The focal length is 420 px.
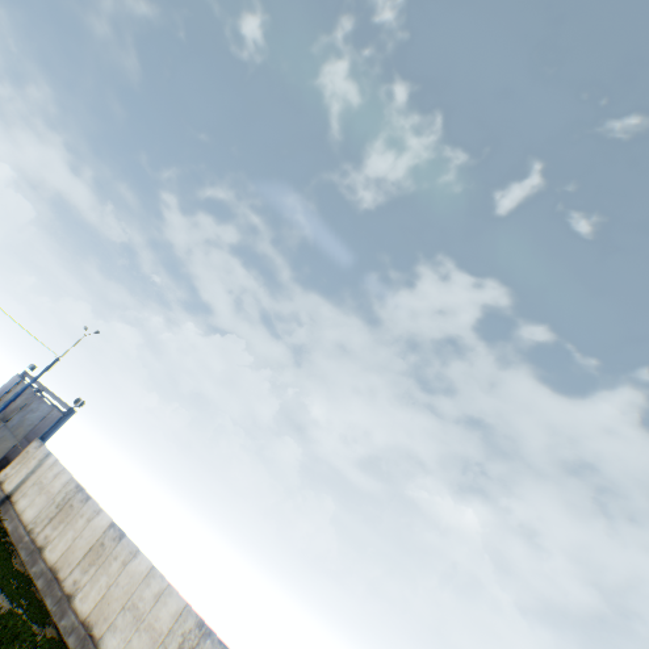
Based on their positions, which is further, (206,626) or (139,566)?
(139,566)

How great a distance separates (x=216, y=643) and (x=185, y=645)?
45.2 inches

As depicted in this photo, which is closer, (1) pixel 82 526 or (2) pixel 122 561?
(2) pixel 122 561

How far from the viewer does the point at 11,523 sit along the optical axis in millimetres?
20880

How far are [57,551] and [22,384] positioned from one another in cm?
1853

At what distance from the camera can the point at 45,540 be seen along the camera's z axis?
19.4 m

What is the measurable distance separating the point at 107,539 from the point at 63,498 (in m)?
4.67

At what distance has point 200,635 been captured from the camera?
46.8 ft

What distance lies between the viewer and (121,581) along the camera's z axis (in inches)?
653

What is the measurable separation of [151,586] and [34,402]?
1994 cm

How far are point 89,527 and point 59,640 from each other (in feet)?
14.6

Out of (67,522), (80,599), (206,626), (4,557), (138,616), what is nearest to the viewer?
(206,626)

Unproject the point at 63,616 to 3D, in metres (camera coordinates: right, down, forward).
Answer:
(-10.33, 11.35, 16.29)

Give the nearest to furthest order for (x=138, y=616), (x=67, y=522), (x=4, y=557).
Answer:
1. (x=138, y=616)
2. (x=4, y=557)
3. (x=67, y=522)

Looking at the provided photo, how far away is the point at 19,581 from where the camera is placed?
55.8 feet

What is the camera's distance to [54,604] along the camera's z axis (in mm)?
16798

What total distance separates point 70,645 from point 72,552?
387 cm

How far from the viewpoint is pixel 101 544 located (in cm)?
1814

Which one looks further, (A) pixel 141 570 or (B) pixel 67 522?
(B) pixel 67 522

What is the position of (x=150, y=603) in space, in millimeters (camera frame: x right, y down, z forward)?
(-6530, 10171, 15581)

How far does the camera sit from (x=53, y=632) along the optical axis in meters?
15.8

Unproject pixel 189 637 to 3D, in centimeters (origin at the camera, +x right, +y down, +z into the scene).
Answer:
(-462, 1035, 1432)

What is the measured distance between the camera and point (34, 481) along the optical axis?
22.6m
